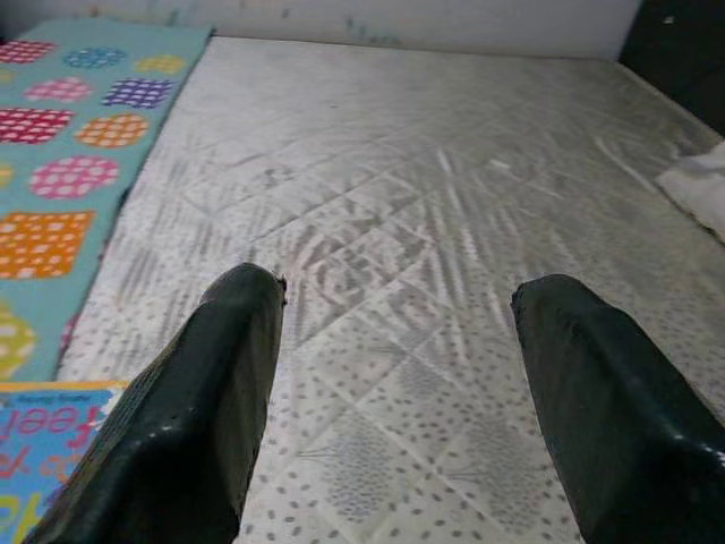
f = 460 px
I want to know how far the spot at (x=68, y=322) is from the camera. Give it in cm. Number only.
51.9
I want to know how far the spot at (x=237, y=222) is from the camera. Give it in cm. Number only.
67.4
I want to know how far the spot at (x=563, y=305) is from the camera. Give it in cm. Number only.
8.3
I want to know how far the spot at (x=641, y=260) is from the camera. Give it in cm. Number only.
69.1
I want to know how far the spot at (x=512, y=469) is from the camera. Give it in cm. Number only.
43.7
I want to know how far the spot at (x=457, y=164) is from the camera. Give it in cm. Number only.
84.6
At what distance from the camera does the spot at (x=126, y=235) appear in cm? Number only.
63.6
